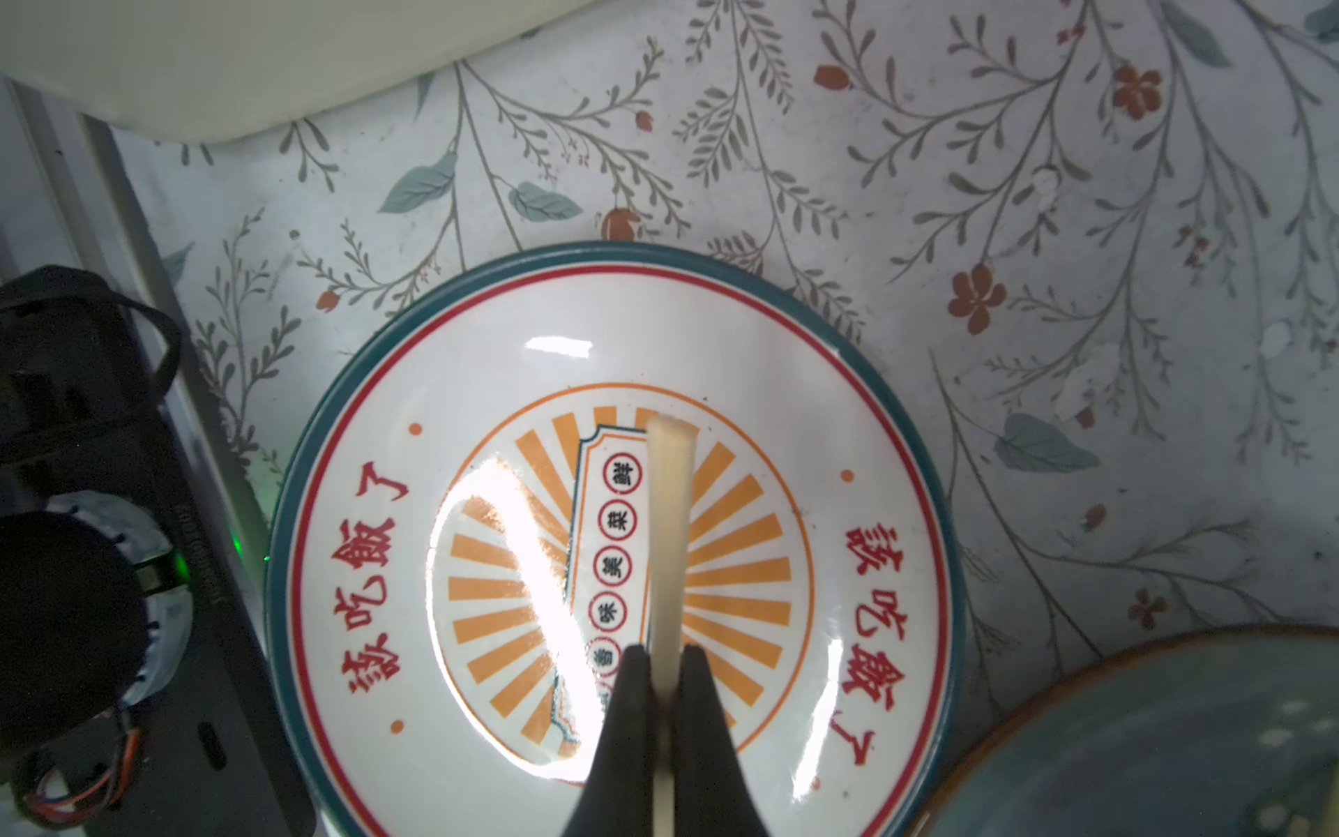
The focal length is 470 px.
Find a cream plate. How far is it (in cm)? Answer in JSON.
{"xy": [457, 591], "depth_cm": 15.3}
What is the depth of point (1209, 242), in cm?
14.7
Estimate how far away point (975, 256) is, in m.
0.150
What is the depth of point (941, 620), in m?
0.132
